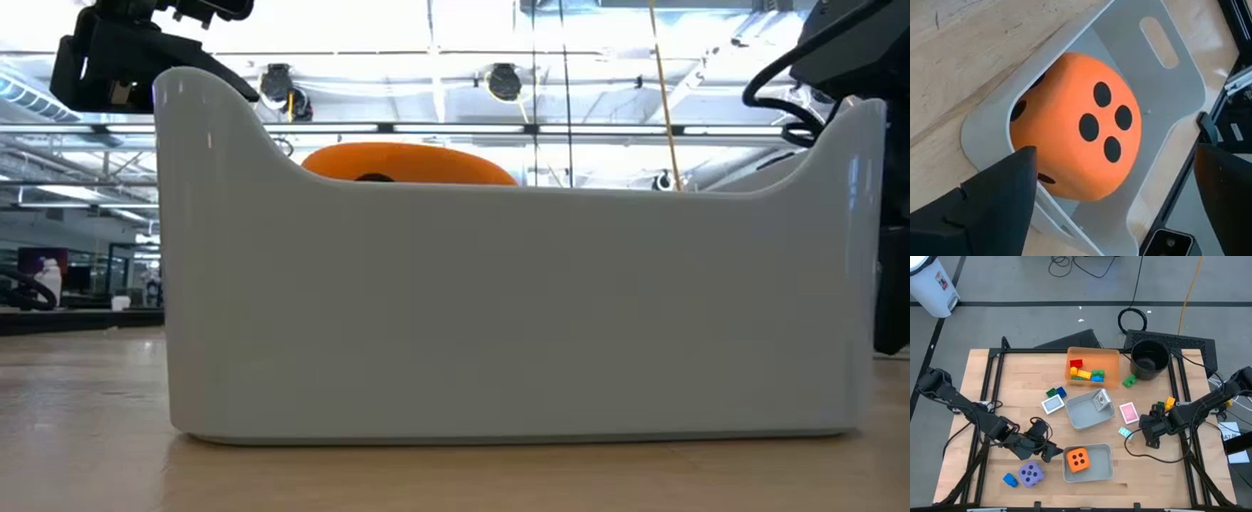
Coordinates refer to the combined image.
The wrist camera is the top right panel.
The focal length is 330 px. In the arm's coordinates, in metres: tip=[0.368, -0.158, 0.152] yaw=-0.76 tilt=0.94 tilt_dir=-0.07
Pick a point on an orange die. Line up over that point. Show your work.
Orange die: at (1077, 130)
Spot straight below the gripper: (931, 157)
Gap right in the image: about 0.048 m
Gap up in the image: about 0.016 m
Image right, in the arm's axes = (cos(yaw), sin(yaw)) = (cos(-0.76), sin(-0.76)) = (0.725, -0.689)
Image up, in the arm's axes = (-sin(yaw), cos(yaw)) = (0.689, 0.725)
Move = gap right * image right + gap up * image up = 0.048 * (0.725, -0.689) + 0.016 * (0.689, 0.725) = (0.046, -0.021) m
Goal = tip + move = (0.368, -0.158) + (0.046, -0.021) = (0.414, -0.179) m
Distance to move = sqrt(0.046^2 + (-0.021)^2) = 0.051 m
Lined up to begin with (within 0.02 m)? 0.051 >= 0.02, so no
